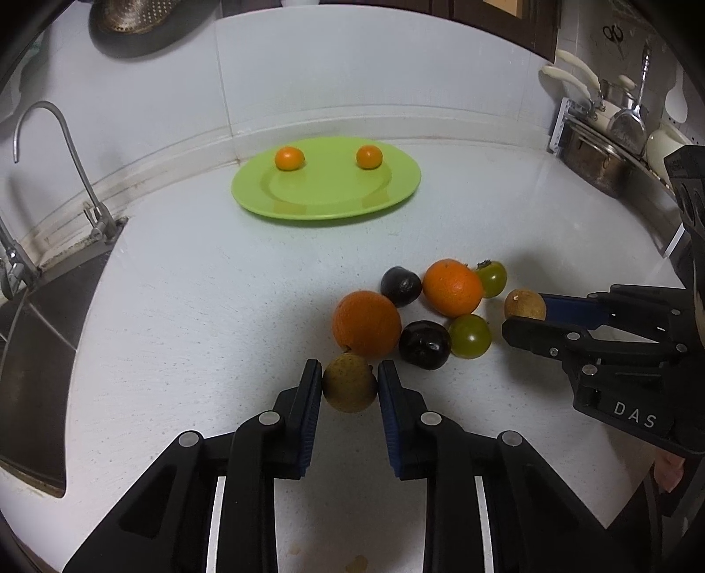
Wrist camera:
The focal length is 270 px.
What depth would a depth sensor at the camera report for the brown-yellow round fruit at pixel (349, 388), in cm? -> About 10.9 cm.
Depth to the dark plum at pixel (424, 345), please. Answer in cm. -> Roughly 14.1 cm.
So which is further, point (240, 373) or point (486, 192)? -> I think point (486, 192).
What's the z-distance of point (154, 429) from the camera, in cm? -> 12.7 cm, roughly.
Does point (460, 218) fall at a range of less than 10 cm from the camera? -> no
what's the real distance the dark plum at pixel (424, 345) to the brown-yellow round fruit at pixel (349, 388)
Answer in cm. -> That's roughly 5.3 cm.
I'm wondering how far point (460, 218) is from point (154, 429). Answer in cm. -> ~31.7 cm
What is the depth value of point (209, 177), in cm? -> It's 33.4 cm away.
